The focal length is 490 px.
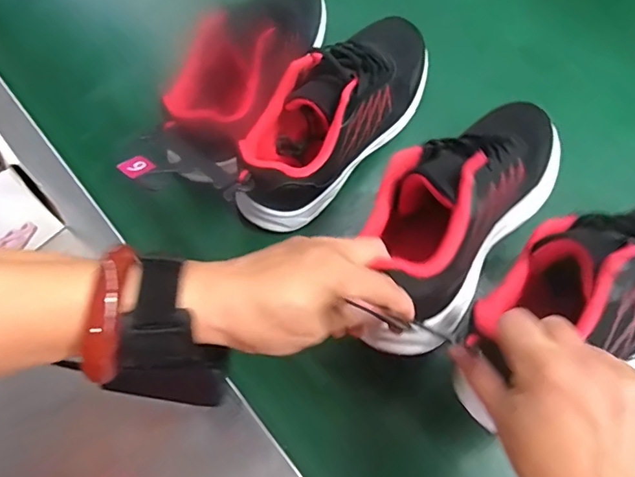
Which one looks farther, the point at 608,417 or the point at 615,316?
the point at 615,316

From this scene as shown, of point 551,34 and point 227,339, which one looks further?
point 551,34

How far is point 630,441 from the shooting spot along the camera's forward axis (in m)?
0.233

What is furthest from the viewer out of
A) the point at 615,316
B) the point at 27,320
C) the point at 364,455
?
the point at 364,455

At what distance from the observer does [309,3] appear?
0.523m

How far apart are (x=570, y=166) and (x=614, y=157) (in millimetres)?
49

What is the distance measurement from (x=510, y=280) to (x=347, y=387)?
6.34 inches

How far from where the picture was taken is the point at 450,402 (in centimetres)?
39.3

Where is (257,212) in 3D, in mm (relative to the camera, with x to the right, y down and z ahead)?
(-55, -24, 450)

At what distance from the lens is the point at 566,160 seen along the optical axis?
0.466 m

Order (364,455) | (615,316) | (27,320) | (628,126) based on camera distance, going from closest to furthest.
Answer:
1. (27,320)
2. (615,316)
3. (364,455)
4. (628,126)

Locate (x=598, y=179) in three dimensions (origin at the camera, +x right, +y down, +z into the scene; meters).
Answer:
(0.271, -0.057, 0.459)

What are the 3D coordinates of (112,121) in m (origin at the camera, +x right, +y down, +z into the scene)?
(-0.218, -0.125, 0.525)

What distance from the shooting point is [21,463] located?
14.07 inches

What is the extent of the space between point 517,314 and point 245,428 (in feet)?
0.680

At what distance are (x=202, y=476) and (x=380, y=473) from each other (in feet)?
0.449

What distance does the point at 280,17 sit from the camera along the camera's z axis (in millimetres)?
478

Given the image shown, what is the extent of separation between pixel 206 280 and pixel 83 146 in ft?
1.073

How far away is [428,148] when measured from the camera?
15.19 inches

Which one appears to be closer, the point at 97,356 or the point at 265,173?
the point at 97,356

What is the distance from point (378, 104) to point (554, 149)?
16.2cm

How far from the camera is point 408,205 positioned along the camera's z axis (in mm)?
380

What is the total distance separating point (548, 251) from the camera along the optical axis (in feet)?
1.109
